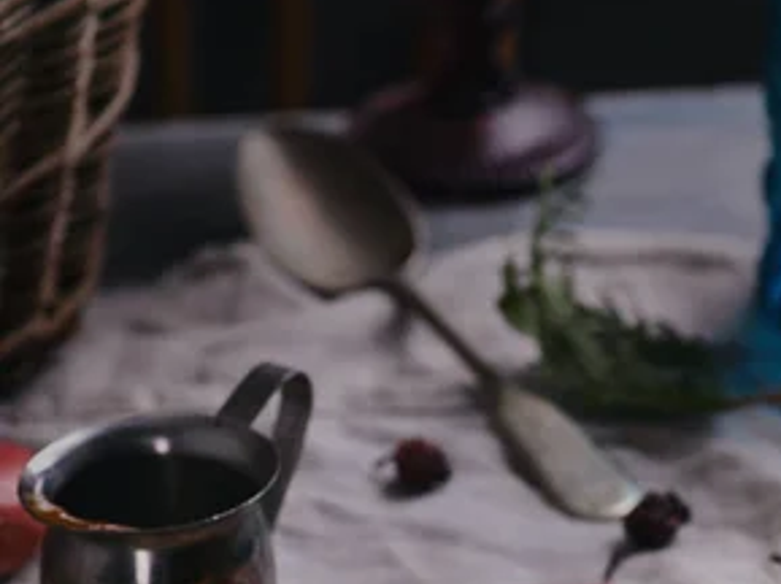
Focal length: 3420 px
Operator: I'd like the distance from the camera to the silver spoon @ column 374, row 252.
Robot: 117.4 centimetres
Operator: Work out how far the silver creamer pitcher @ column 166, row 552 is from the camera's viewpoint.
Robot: 90.2 centimetres
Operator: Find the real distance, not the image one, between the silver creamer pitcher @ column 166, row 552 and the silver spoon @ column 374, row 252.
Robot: 29.2 centimetres
